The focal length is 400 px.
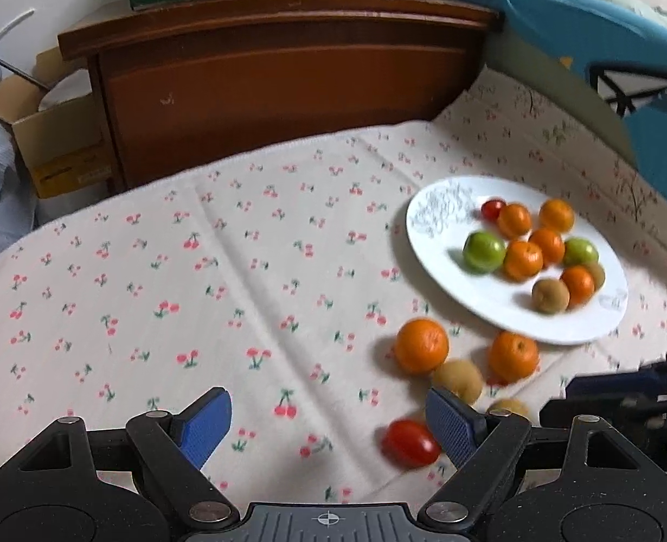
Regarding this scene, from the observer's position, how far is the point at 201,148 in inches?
15.91

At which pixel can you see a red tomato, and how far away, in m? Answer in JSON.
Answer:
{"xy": [409, 443], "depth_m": 0.185}

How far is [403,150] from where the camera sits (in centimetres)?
42.4

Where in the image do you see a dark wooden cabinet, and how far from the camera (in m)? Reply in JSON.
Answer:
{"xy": [274, 68], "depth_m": 0.374}

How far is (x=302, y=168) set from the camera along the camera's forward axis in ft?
1.243

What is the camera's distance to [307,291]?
272 millimetres

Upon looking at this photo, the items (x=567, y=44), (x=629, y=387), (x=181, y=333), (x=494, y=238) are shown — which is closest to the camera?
(x=629, y=387)

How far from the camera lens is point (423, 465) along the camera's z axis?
18.5cm

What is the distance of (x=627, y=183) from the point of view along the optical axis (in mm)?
316

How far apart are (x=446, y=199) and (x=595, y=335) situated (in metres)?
0.174

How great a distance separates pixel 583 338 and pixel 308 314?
191mm

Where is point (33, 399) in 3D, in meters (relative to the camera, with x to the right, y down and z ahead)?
(-0.187, 0.077, 0.191)

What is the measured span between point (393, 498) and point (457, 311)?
5.35 inches

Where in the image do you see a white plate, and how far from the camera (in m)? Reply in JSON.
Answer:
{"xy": [436, 268], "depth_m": 0.278}

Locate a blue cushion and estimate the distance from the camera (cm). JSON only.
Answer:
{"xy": [626, 68], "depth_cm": 28.0}

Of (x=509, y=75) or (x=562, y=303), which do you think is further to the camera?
(x=509, y=75)

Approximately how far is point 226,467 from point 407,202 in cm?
26.5

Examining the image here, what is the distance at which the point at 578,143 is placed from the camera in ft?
1.171

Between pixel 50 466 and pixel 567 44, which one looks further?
pixel 567 44

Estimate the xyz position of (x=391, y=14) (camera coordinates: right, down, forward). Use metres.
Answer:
(0.061, -0.270, 0.360)

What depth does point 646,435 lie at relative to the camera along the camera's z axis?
10.4 centimetres

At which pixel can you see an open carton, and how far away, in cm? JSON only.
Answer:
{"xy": [52, 138], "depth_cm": 41.3}
